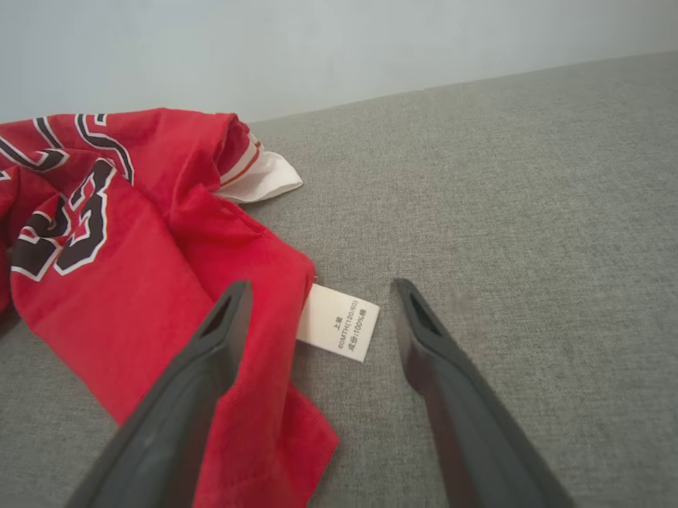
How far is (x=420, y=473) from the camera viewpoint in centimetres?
10.8

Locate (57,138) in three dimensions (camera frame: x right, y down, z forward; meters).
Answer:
(-0.178, -0.073, 0.217)

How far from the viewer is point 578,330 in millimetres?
129

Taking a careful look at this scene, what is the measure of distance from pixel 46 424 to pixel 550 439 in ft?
0.696

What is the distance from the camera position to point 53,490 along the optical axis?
5.08 inches

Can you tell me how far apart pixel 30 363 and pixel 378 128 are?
0.275 m

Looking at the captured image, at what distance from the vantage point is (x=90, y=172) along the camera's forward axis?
216mm

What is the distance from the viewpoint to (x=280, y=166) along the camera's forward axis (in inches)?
9.44

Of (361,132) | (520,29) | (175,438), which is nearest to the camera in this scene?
(175,438)

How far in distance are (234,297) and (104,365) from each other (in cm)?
9.4

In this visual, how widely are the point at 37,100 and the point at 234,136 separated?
574mm

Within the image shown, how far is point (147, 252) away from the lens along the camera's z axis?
16.8 cm

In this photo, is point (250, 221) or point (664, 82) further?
point (664, 82)

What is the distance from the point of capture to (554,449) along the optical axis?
105mm

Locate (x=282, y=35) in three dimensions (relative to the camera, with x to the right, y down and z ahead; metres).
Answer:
(-0.073, -0.286, 0.469)

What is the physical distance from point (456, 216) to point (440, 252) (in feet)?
0.088

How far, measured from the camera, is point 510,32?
44.4 cm

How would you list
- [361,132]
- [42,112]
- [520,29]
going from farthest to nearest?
[42,112] → [520,29] → [361,132]

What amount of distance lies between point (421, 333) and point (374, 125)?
0.771ft

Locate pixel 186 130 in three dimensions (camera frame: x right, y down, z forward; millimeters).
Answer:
(-87, -71, 200)

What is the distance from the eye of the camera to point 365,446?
11.7 centimetres

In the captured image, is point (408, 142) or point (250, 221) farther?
point (408, 142)

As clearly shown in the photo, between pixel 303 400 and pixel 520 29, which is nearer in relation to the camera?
pixel 303 400
